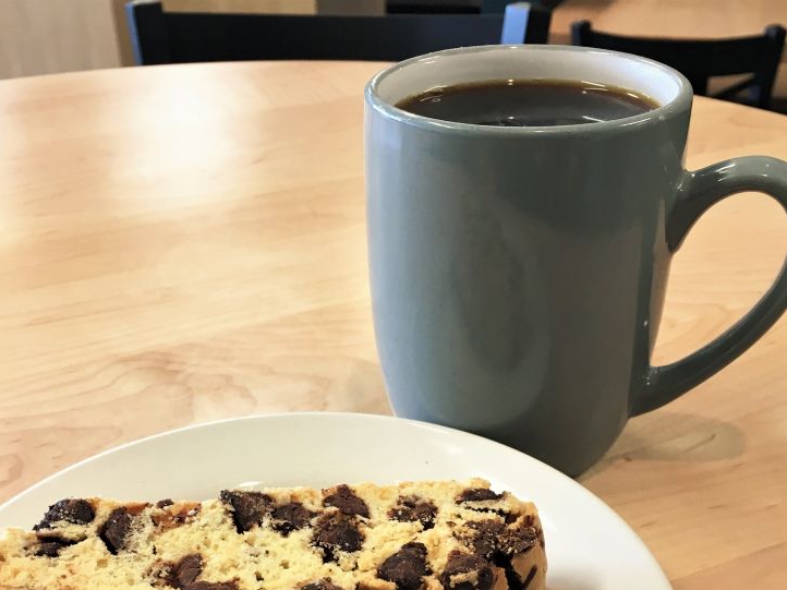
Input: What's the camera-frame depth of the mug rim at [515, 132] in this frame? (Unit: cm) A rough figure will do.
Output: Its depth is about 33 cm.
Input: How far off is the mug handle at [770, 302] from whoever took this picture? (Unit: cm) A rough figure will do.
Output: About 37 cm from the camera.
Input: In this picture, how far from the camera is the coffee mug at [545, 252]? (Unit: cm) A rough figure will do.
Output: It's about 35 cm away.
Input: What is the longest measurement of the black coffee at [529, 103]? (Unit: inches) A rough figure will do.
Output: It comes to about 3 in.
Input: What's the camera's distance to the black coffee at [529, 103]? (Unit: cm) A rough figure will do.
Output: It's 38 cm away.
